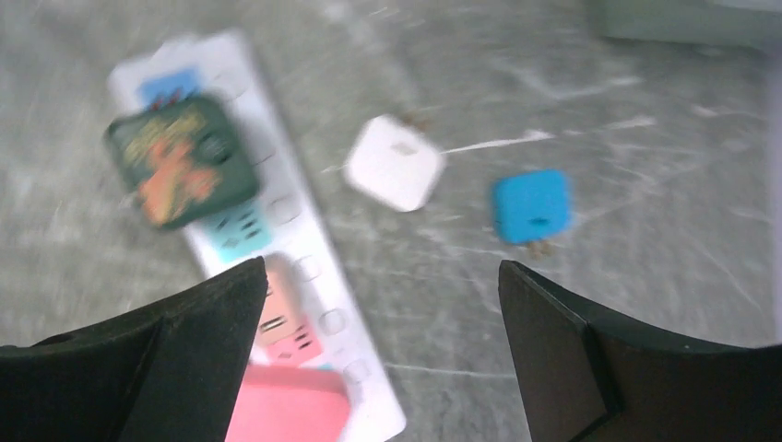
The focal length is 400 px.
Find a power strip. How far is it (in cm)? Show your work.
Pixel: (272, 225)
Opposite edges: (204, 273), (321, 222)
Size in the image = √((321 - 204)² + (273 - 222)²) = 128 px
Actual size ≈ 8.0 cm
Depth = focal length × actual size / size in the image = 400 × 8.0 / 128 = 25.0 cm
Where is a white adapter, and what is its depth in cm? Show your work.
Pixel: (395, 166)
Opposite edges: (356, 143), (434, 184)
Size in the image = √((434 - 356)² + (184 - 143)²) = 88 px
Actual size ≈ 6.6 cm
Depth = focal length × actual size / size in the image = 400 × 6.6 / 88 = 30.0 cm
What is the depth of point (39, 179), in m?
0.251
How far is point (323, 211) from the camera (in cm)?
30.0
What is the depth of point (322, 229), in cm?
27.2
